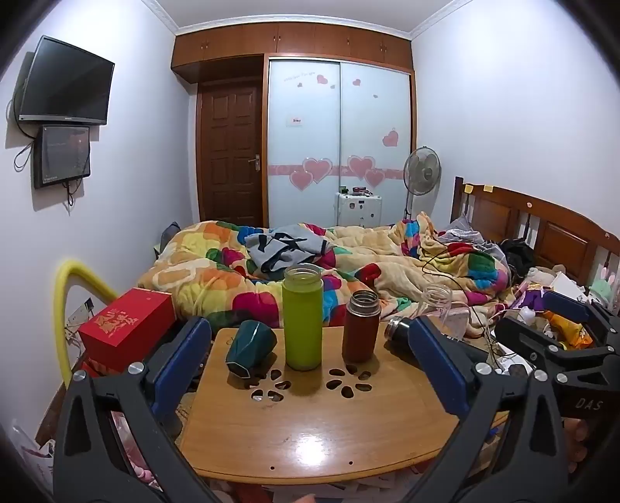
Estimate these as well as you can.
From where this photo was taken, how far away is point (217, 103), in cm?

235.6 cm

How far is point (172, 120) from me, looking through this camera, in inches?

76.4 in

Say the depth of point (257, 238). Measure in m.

1.010 m

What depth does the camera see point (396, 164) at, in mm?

2251 mm

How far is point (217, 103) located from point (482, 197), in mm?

2937 mm

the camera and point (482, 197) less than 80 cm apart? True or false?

false

